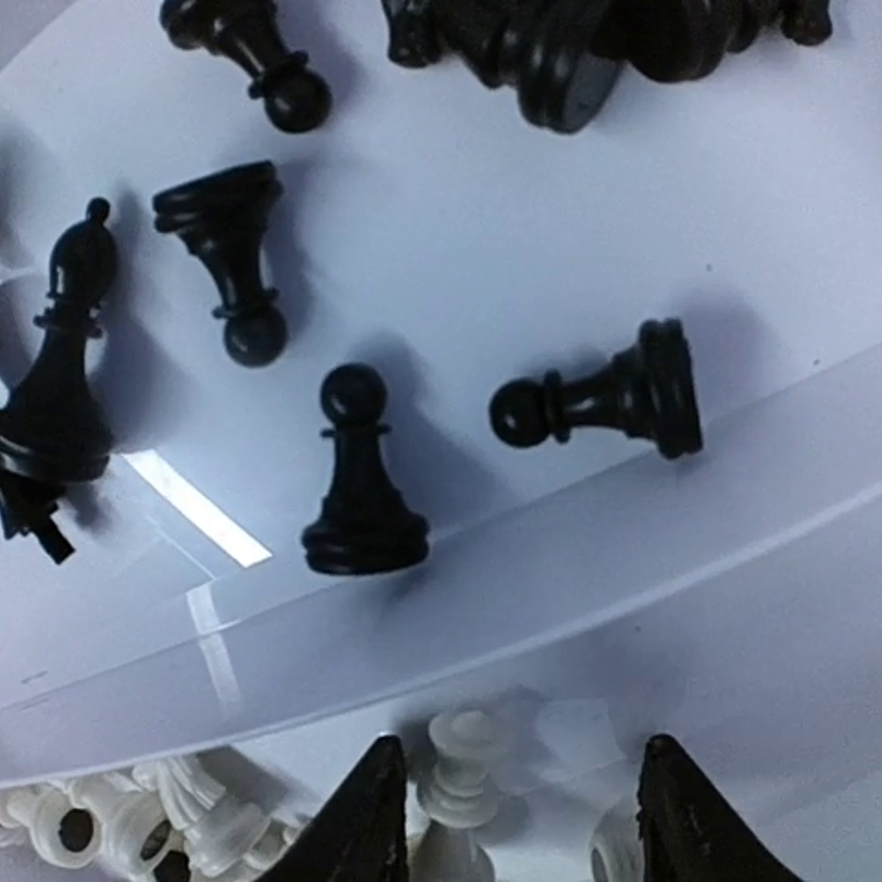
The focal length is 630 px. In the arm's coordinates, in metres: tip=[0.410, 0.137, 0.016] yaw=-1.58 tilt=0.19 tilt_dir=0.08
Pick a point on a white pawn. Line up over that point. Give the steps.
White pawn: pixel (458, 791)
Spot straight below the gripper: (524, 768)
Error right in the image ≈ -0.011 m
Error up in the image ≈ -0.003 m
Image right, in the arm's axes = (cos(yaw), sin(yaw)) = (cos(-1.58), sin(-1.58)) = (-0.009, -1.000)
Image up, in the arm's axes = (-sin(yaw), cos(yaw)) = (1.000, -0.009)
Move = error right × image right + error up × image up = -0.011 × (-0.009, -1.000) + (-0.003) × (1.000, -0.009) = (-0.003, 0.011) m
Goal = tip + move = (0.410, 0.137) + (-0.003, 0.011) = (0.407, 0.148) m
Distance to move = √((-0.003)² + 0.011²) = 0.011 m
Lined up already (within 0.02 m)? 0.011 < 0.02, so yes
